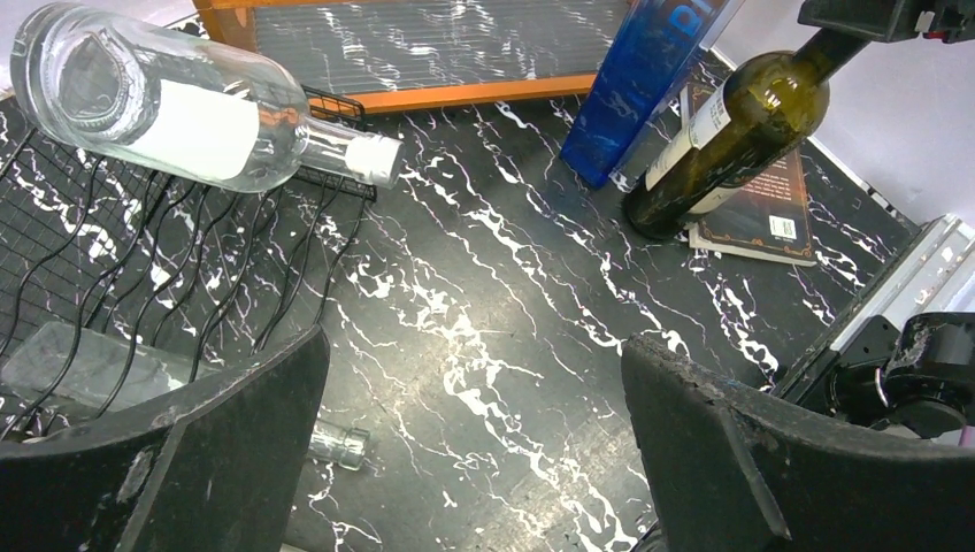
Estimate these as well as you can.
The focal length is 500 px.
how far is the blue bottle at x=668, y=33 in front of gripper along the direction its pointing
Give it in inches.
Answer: I'd say 11.6 inches.
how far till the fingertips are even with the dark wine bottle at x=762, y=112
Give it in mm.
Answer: Roughly 234 millimeters.
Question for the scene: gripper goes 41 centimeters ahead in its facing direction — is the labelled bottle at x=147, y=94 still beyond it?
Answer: No
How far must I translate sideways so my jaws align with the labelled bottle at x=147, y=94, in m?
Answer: 0.210 meters to the left, approximately.
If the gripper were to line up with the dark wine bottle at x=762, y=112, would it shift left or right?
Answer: right
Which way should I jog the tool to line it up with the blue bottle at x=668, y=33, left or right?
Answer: Right!
